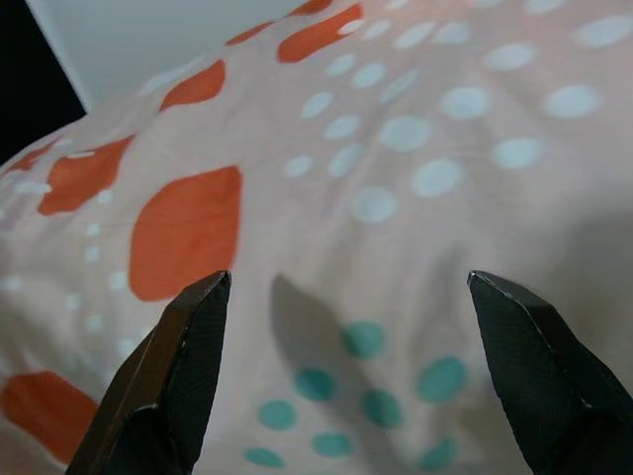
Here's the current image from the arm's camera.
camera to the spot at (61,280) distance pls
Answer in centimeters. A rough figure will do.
The camera is 18 centimeters from the spot at (61,280).
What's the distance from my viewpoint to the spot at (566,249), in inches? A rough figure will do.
The depth is 4 inches.
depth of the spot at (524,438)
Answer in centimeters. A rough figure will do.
I'd estimate 8 centimeters.
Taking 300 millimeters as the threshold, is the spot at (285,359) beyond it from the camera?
no
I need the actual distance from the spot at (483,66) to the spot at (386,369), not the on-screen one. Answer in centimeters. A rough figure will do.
I'd say 10 centimeters.
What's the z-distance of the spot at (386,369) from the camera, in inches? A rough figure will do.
5 inches, roughly.
